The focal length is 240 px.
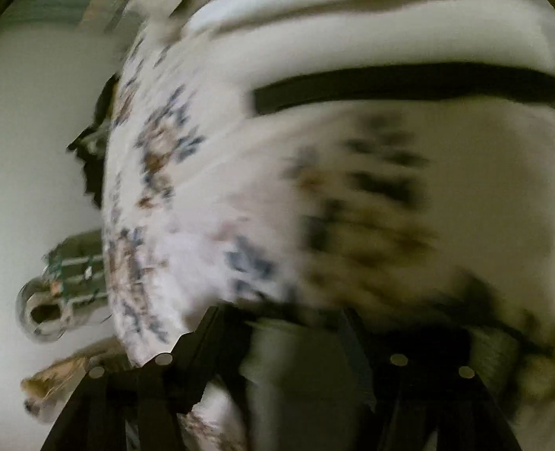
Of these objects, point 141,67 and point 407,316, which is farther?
point 141,67

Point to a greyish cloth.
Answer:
[298, 375]

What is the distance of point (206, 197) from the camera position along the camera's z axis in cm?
34.2

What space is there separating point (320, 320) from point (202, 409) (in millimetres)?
379

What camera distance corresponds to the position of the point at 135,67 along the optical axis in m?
0.567

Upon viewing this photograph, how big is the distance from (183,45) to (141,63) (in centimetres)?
28.5

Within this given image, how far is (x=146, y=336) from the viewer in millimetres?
561

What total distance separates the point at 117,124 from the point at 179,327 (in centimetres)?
66.2

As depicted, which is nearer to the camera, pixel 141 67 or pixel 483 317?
pixel 483 317

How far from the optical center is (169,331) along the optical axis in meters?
0.459

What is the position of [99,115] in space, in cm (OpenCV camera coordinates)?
(-118.4, -76.5, 119.0)

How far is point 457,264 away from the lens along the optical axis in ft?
0.505

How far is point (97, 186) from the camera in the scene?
122.7 centimetres

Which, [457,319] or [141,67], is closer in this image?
[457,319]

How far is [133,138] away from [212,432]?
2.391 ft

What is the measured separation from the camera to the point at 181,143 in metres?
0.378

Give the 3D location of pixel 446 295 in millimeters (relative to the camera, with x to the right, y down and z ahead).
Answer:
(137, 54, 157)

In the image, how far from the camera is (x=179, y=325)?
423 mm
